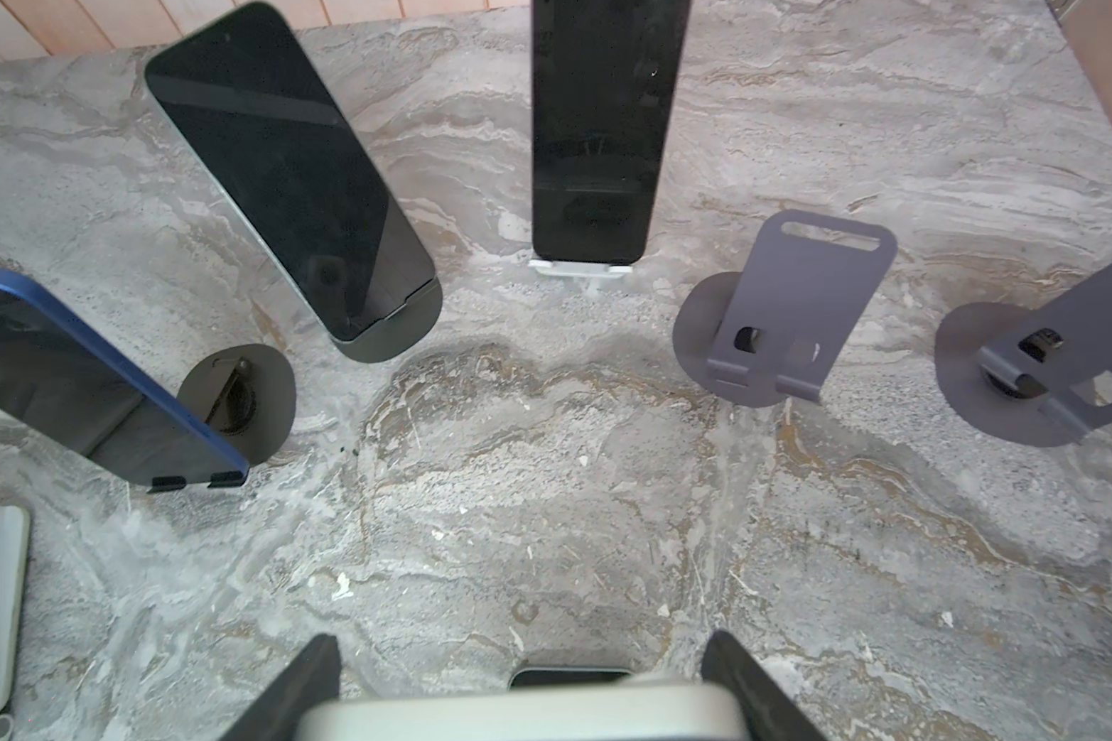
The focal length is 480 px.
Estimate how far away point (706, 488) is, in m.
0.274
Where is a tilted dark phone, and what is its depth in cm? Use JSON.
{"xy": [290, 176], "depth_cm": 24.0}
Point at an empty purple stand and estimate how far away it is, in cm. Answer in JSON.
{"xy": [784, 316], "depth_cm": 23.4}
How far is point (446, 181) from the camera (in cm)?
35.9
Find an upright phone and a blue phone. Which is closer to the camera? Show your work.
Upright phone: pixel (607, 117), depth ≈ 24.3 cm
Blue phone: pixel (55, 382), depth ≈ 19.5 cm
Comparison: 19.5 < 24.3
Closer: blue phone
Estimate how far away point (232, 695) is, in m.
0.259
